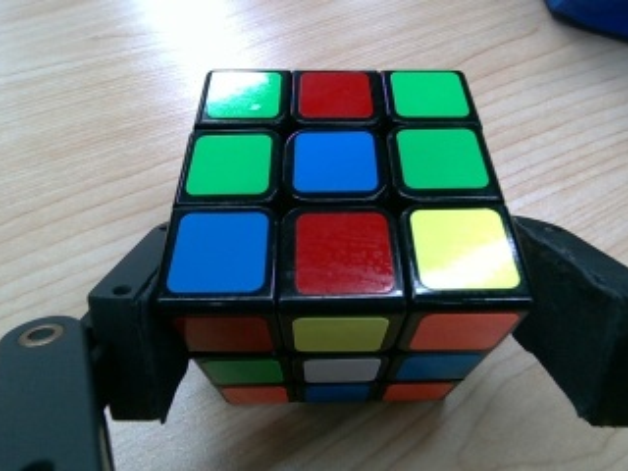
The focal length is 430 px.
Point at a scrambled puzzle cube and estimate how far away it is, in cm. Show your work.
Location: (342, 295)
Endpoints: (169, 237), (513, 237)
Size in pixels = 513 - 169 = 344 px
Real size: about 4.9 cm
Depth = focal length * real size / size in pixels = 430 * 4.9 / 344 = 6.1 cm
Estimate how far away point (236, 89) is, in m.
0.08
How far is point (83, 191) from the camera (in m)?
0.15
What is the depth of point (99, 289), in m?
0.07
